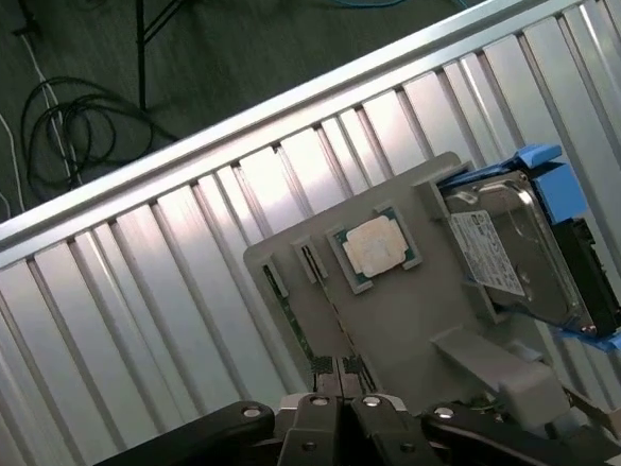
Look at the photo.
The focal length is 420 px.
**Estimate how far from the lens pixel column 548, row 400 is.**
Depth: 23.0 cm.

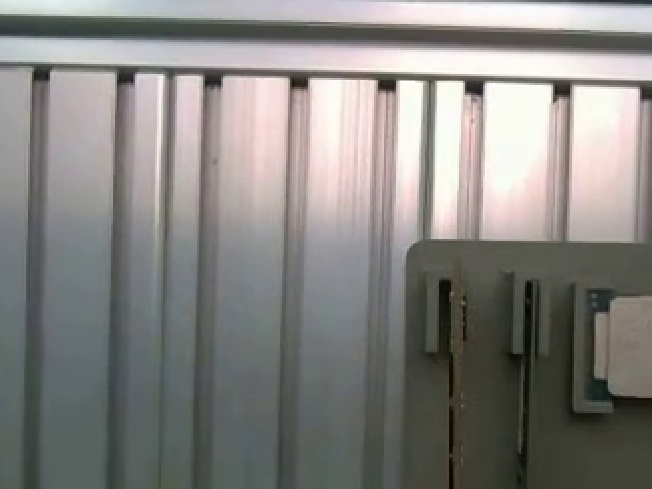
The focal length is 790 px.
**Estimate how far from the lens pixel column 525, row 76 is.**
Depth: 36.2 cm.

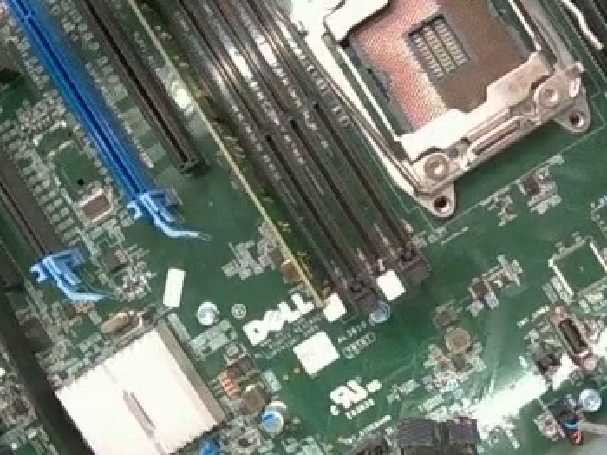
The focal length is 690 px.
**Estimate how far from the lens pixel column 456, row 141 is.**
Depth: 23.3 cm.

